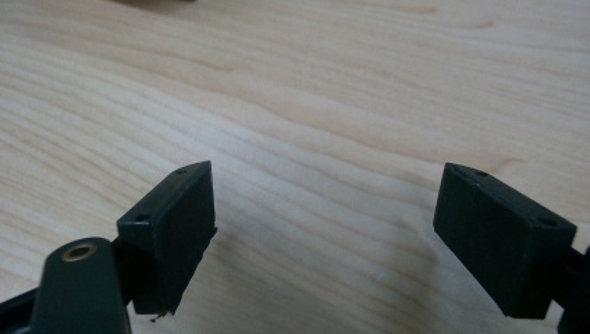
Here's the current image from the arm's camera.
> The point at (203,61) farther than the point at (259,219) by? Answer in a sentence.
The point at (203,61) is farther by 4.5 cm.
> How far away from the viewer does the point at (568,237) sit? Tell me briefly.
Roughly 6.2 cm.
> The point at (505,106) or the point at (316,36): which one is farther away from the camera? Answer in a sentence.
The point at (316,36), it's more distant.
